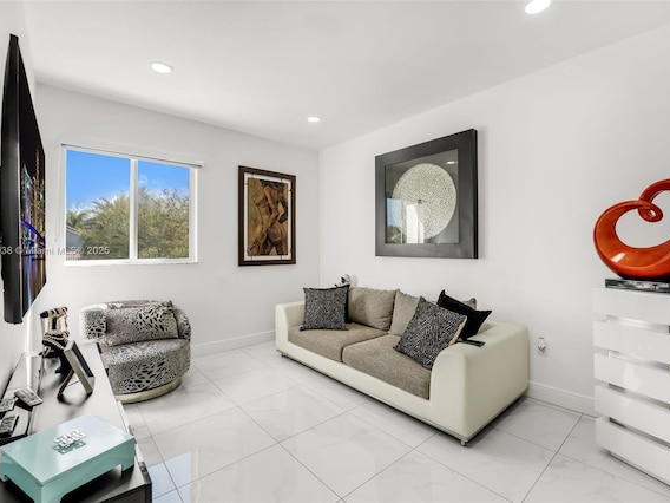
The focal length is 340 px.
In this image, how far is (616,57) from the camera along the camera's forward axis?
232cm

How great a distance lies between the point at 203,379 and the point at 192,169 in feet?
7.22

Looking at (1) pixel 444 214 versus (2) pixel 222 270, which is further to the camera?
(2) pixel 222 270

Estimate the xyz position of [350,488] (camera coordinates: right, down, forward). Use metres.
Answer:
(0.08, 1.21, 1.76)

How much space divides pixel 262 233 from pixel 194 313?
1227mm

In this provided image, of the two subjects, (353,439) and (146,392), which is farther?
(146,392)

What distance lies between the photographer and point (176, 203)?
3.70 meters

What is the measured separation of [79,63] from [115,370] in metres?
2.30

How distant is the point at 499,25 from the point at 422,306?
198 centimetres

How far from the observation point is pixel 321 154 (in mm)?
4864

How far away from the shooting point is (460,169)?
3109 mm

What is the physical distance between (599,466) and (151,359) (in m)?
3.02

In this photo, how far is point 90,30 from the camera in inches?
86.1

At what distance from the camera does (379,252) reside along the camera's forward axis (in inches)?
154

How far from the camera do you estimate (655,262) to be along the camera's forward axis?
68.8 inches

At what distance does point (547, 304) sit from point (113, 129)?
409 centimetres

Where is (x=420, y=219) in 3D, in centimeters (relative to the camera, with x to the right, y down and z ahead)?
(87, -33, 350)

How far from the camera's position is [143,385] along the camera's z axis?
105 inches

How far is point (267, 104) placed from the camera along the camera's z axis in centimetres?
330

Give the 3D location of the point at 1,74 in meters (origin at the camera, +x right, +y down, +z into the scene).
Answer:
(-1.39, -0.74, 1.44)

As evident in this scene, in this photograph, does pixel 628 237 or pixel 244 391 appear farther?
pixel 244 391

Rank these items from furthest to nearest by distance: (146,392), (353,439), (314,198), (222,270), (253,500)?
(314,198) > (222,270) > (146,392) > (353,439) > (253,500)

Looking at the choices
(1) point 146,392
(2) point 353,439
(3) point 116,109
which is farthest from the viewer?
(3) point 116,109
